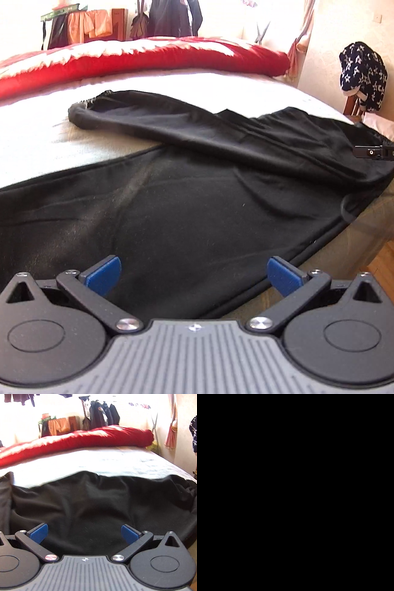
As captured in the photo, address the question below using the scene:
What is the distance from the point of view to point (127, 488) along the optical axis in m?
0.25

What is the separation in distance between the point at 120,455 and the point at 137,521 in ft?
1.48

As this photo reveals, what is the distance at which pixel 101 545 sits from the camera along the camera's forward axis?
151 mm

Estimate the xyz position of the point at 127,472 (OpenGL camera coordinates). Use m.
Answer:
(0.101, 0.070, -0.380)

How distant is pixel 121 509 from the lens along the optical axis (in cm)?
20.9

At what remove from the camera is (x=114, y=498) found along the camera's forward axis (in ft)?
0.77

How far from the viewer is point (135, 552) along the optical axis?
0.204 feet

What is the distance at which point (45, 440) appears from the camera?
734 mm

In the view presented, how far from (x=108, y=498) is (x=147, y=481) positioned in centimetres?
9.8

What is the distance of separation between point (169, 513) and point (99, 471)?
26.3 cm

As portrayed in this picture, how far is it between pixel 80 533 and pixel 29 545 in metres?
0.11

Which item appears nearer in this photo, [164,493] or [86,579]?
[86,579]

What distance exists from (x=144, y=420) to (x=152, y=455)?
2266mm

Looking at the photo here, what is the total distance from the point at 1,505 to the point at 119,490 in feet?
1.02

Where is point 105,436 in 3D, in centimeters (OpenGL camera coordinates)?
(5.8, 38.3, -72.3)

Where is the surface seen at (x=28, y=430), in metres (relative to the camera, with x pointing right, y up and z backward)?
(-1.527, 1.442, -1.948)

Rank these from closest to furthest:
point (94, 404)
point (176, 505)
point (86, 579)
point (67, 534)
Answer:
point (86, 579) → point (67, 534) → point (176, 505) → point (94, 404)

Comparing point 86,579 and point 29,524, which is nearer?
point 86,579

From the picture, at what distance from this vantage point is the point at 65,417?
4.989 ft

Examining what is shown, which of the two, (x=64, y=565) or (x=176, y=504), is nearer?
(x=64, y=565)

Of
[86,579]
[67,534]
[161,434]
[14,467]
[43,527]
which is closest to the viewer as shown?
[86,579]

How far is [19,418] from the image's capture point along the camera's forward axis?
68.93 inches

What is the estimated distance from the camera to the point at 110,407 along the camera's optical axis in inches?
65.40
